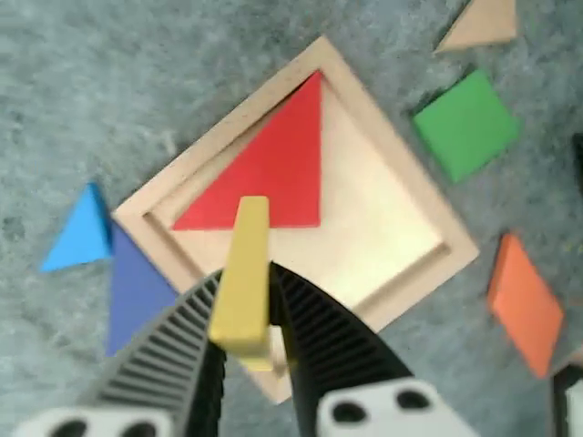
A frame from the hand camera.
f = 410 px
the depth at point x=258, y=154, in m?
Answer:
Roughly 0.180m from the viewpoint.
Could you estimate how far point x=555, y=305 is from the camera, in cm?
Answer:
The camera is 19.8cm from point x=555, y=305.
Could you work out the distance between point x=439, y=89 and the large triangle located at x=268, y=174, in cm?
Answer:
That's roughly 8.5cm.
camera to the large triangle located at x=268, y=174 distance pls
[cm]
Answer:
The depth is 18.2cm.
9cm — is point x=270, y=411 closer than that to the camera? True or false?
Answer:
False.
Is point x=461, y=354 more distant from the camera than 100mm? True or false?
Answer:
True.
